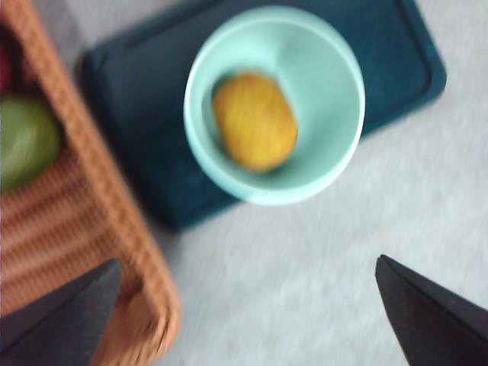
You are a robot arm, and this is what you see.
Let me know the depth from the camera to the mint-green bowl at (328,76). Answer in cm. About 26 cm from the camera.
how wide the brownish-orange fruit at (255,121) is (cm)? Approximately 6 cm.
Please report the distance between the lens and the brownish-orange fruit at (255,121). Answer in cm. Approximately 24 cm.
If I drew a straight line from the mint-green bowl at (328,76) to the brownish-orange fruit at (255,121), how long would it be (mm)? Close to 66 mm.
